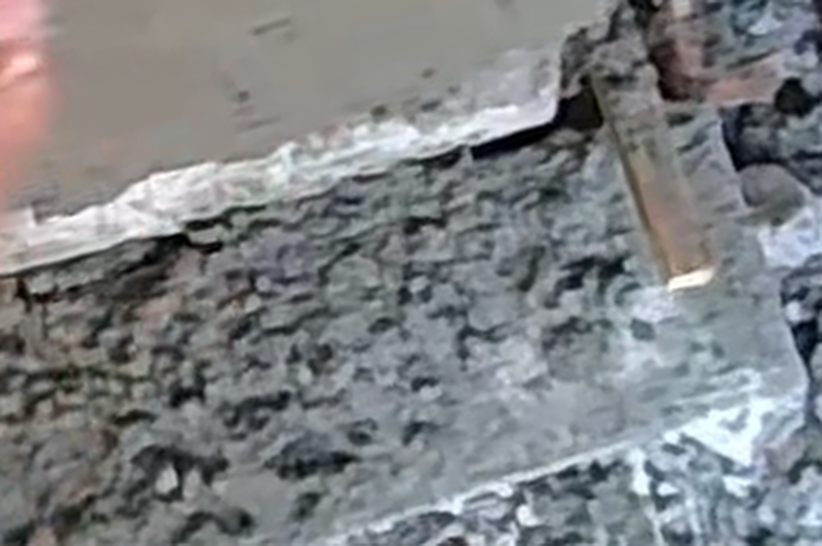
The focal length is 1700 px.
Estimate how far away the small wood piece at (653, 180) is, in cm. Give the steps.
Opposite edges: (619, 71), (692, 290)
Real size ≈ 10.3 cm
Size in pixels = √((692 − 619)² + (290 − 71)²) = 231 px
Distance from the camera = focal length × real size / size in pixels = 1700 × 10.3 / 231 = 75.8 cm
